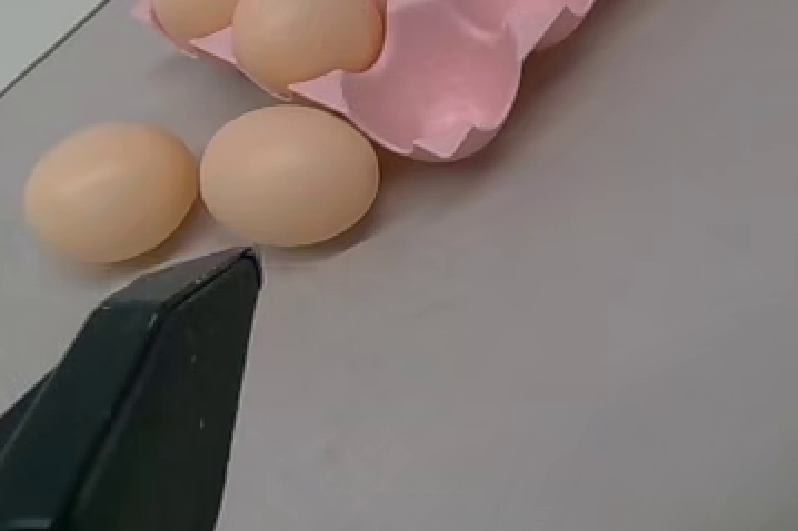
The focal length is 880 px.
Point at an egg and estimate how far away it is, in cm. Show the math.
Location: (285, 169)
Opposite edges: (201, 176), (378, 176)
Size in pixels = 378 − 201 = 177 px
Real size ≈ 4.8 cm
Distance from the camera = focal length × real size / size in pixels = 880 × 4.8 / 177 = 23.9 cm
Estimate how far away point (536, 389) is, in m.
0.204
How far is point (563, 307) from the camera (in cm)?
21.6
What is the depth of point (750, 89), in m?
0.245
